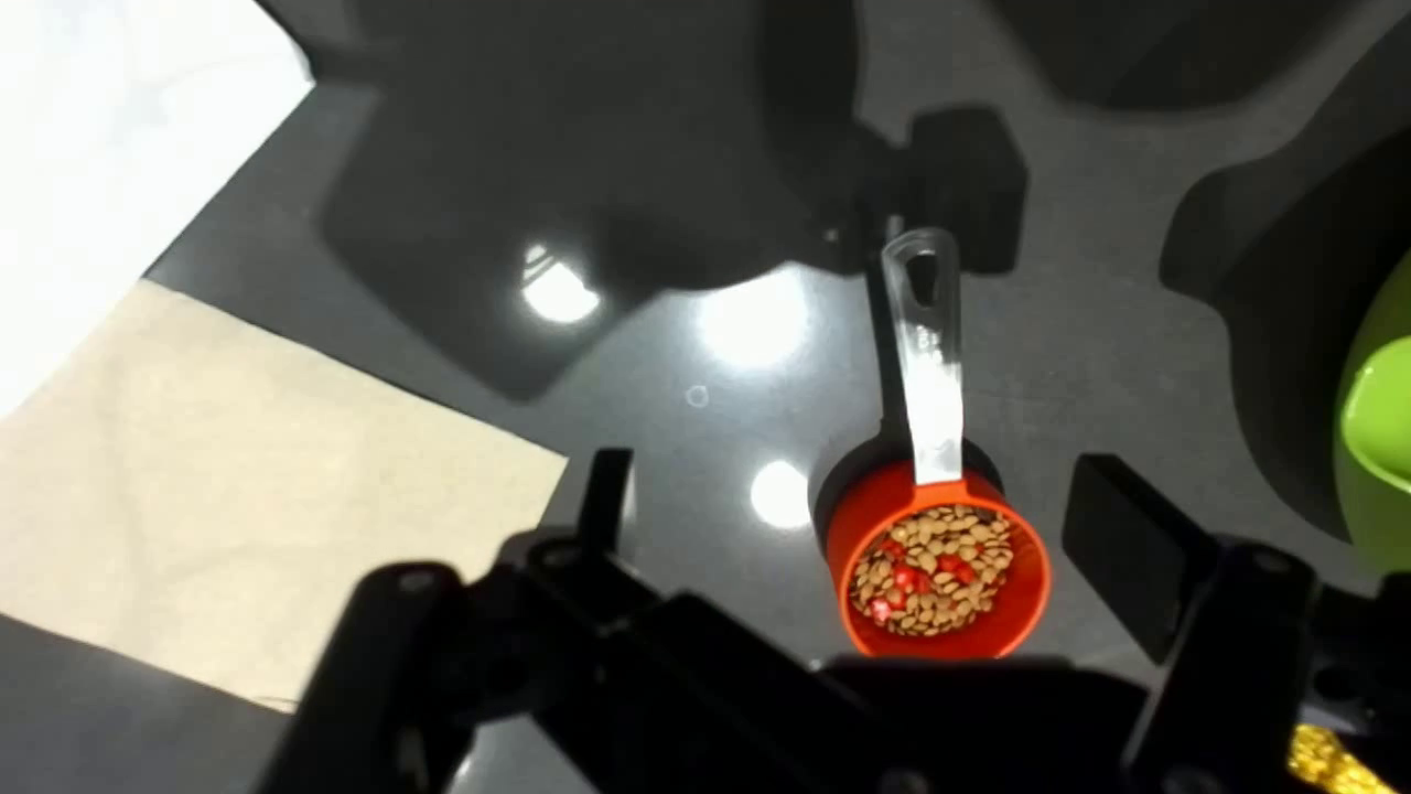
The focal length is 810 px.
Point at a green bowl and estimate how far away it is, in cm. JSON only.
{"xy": [1374, 389], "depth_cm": 17.2}
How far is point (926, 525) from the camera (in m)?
0.249
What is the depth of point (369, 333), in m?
0.241
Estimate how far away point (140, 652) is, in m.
0.275
